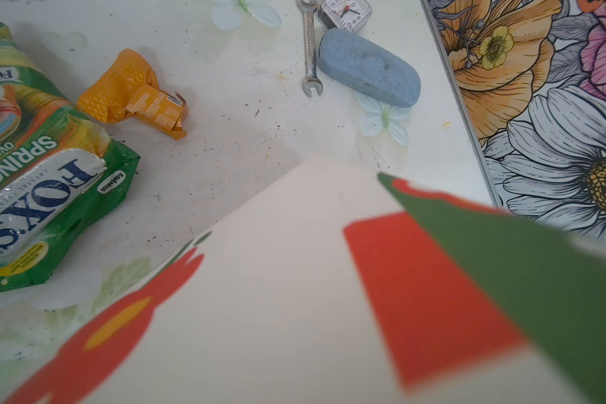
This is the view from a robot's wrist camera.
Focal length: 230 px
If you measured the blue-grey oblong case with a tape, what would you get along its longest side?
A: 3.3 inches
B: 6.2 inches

B

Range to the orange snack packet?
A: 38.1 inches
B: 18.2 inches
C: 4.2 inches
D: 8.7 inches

D

